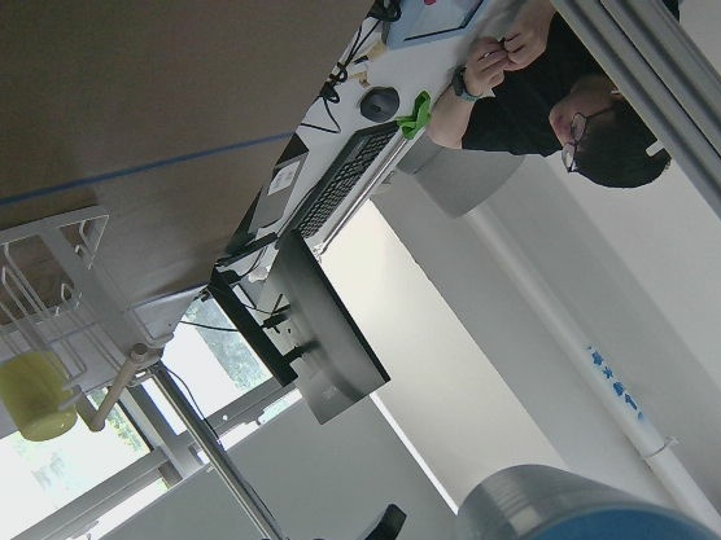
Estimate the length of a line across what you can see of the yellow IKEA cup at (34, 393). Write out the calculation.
Physical size ≈ 10.1 cm
Endpoints: (20, 355), (51, 438)
Size in pixels = √((51 - 20)² + (438 - 355)²) = 89 px
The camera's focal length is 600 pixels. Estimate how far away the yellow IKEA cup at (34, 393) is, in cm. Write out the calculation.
Distance from the camera = focal length × physical size / size in pixels = 600 × 10.1 / 89 = 68.1 cm
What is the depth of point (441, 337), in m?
2.57
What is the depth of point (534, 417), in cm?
242.5
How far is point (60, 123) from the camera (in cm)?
50.7
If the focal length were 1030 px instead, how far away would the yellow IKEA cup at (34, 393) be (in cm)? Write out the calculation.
Distance from the camera = focal length × physical size / size in pixels = 1030 × 10.1 / 89 = 116.9 cm
